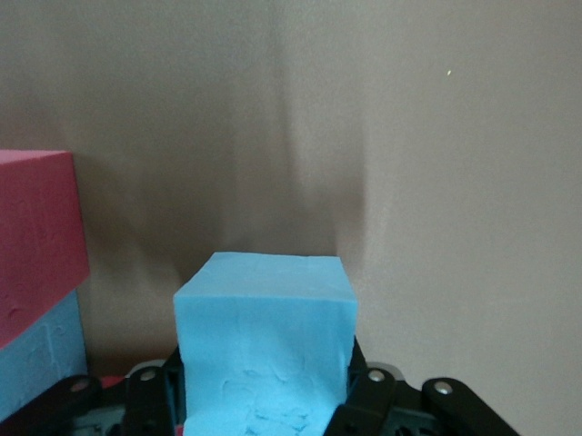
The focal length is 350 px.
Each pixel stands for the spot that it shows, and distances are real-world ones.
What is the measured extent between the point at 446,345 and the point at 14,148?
0.233 m

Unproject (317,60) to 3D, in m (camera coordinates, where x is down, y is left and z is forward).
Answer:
(-0.069, -0.010, 0.149)

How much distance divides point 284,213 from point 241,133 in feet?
0.134

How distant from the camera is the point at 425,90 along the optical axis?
155mm

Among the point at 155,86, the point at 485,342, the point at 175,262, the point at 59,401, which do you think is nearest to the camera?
the point at 59,401

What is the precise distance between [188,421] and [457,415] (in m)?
0.088

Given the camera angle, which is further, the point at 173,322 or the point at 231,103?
the point at 173,322

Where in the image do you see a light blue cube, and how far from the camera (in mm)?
(265, 341), 116 mm

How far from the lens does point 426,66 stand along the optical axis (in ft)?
0.501

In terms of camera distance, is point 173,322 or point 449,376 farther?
point 449,376

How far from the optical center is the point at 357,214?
0.556 ft

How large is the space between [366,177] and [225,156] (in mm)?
65

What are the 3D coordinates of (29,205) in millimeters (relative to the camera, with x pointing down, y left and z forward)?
(-6, 97, 129)

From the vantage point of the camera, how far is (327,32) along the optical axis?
0.481ft

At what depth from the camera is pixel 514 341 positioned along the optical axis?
19.6 cm

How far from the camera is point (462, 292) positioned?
0.607 ft

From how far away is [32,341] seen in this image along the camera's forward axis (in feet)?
0.455

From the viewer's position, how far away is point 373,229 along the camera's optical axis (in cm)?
17.2
